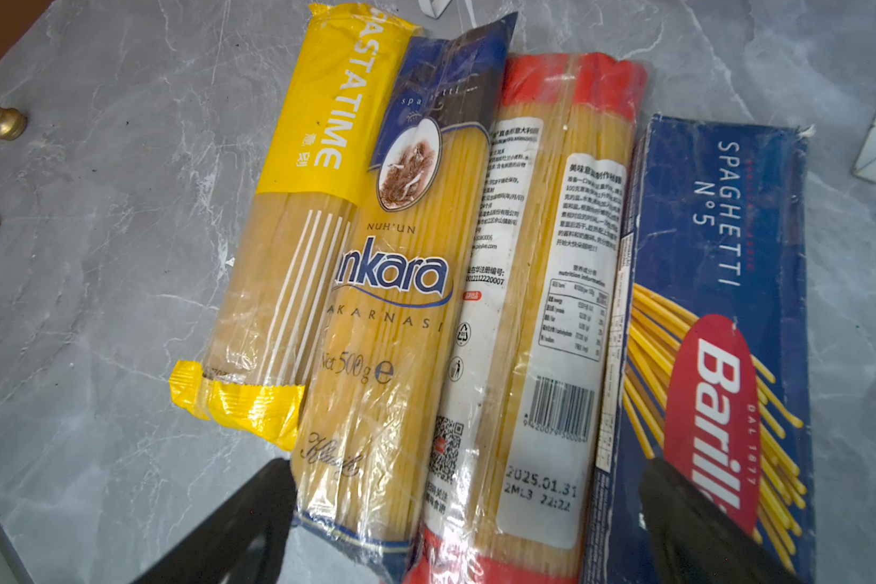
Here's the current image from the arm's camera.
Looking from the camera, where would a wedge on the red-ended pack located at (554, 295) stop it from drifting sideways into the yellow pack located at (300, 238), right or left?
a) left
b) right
a)
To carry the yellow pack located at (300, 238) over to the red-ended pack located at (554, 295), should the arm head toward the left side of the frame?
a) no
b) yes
a)
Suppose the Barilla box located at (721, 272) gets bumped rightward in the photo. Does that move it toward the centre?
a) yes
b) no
b)
